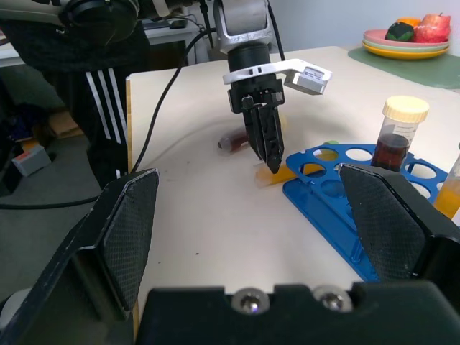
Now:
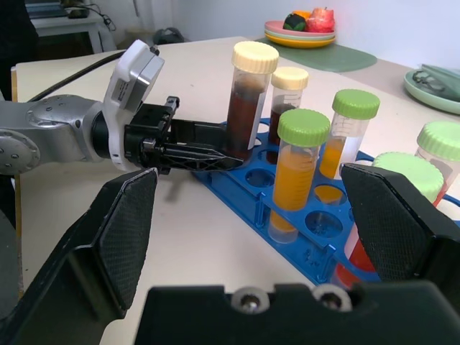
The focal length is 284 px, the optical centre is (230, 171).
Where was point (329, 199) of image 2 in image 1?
hidden
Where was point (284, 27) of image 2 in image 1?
[386, 37]
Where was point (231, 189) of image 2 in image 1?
[328, 217]
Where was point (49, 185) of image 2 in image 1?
hidden
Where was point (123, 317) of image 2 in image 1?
on the gripper
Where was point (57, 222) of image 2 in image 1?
[164, 226]
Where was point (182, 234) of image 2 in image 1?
[275, 255]
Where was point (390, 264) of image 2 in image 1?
on the gripper
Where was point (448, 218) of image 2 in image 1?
on the gripper
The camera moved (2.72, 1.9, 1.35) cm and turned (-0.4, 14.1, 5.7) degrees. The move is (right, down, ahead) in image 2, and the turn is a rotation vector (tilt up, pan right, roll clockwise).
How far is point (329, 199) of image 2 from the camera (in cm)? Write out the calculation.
Match in image 1: hidden, so can't triangulate
Estimated depth ≈ 24.5 cm
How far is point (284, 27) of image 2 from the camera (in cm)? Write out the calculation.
Match in image 1: (386, 37)
Lens distortion: small
With the camera's turn undone = (386, 37) rotated by (0.4, -14.1, -5.7) degrees = (292, 36)
Parallax in y = 36 − 27 = 9 px, too small to triangulate
Estimated depth ≈ 76.2 cm
